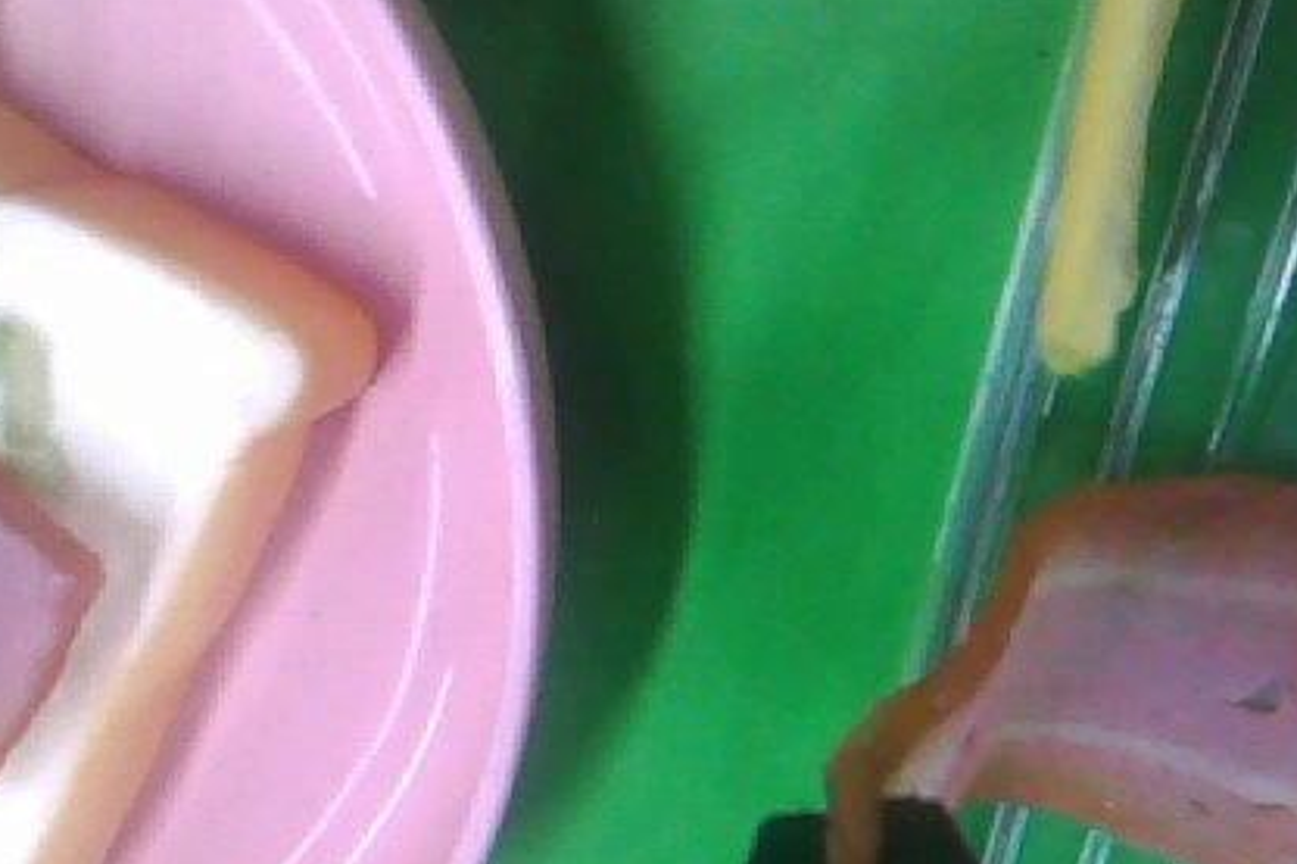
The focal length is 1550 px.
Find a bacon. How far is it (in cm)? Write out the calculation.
Position in the image: (1176, 675)
Endpoints: (1059, 500), (1130, 839)
Apparent size = sqrt((1130 - 1059)^2 + (839 - 500)^2) = 346 px
Actual size ≈ 4.3 cm
Distance from the camera = focal length * actual size / apparent size = 1550 * 4.3 / 346 = 19.3 cm
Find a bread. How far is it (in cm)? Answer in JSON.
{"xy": [191, 347], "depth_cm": 16.6}
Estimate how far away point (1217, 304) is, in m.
0.177
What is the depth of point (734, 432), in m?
0.188
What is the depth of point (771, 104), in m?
0.177
